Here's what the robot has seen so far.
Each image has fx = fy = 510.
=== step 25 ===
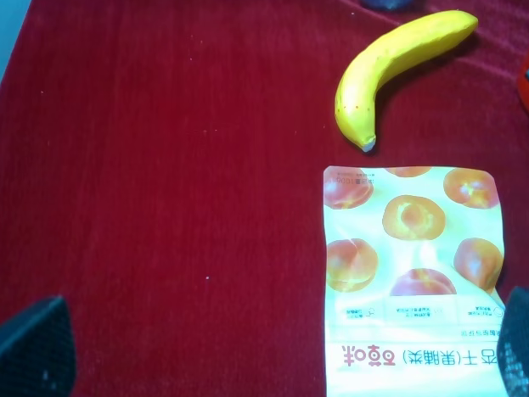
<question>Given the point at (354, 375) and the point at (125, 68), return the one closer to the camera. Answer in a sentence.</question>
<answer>Comparing the point at (354, 375) with the point at (125, 68), the nearer to the camera is the point at (354, 375).</answer>
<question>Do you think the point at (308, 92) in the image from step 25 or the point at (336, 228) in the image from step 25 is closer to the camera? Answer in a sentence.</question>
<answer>Of the point at (308, 92) in the image from step 25 and the point at (336, 228) in the image from step 25, nearest the camera position is the point at (336, 228) in the image from step 25.</answer>
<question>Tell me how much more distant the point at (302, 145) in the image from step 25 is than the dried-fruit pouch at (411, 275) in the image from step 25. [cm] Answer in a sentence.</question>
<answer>Behind the dried-fruit pouch at (411, 275) in the image from step 25, at a greater camera distance, sits the point at (302, 145) in the image from step 25, by 8.2 centimetres.</answer>
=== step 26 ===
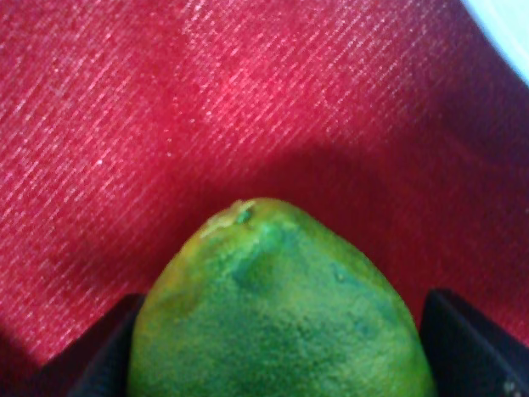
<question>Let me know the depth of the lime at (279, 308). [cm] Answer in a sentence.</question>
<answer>From the lens, the lime at (279, 308) is about 8.2 centimetres away.</answer>
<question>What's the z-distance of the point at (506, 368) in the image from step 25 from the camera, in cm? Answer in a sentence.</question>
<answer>The point at (506, 368) in the image from step 25 appears at a camera distance of 11.9 centimetres.</answer>
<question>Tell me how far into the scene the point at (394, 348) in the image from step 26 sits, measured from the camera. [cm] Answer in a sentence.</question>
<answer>As far as I can tell, the point at (394, 348) in the image from step 26 is 8.6 centimetres from the camera.</answer>
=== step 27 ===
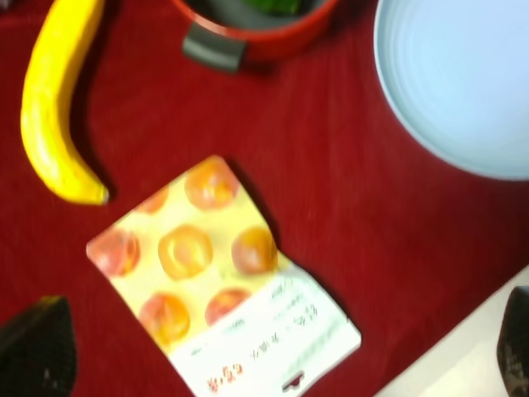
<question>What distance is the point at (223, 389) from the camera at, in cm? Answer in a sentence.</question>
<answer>The depth of the point at (223, 389) is 41.4 centimetres.</answer>
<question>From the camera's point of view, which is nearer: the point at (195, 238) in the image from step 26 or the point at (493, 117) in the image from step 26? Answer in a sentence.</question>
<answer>Looking at the point at (195, 238) in the image from step 26 and the point at (493, 117) in the image from step 26, what sits nearer the lens is the point at (195, 238) in the image from step 26.</answer>
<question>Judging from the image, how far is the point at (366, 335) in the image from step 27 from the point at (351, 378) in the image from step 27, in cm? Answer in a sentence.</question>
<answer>The real-world distance between the point at (366, 335) in the image from step 27 and the point at (351, 378) in the image from step 27 is approximately 3.7 centimetres.</answer>
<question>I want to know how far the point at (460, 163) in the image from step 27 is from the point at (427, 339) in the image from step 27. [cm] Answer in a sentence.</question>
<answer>The real-world distance between the point at (460, 163) in the image from step 27 and the point at (427, 339) in the image from step 27 is approximately 14.6 centimetres.</answer>
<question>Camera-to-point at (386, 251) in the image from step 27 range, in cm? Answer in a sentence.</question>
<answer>The distance between the lens and the point at (386, 251) in the image from step 27 is 42.7 centimetres.</answer>
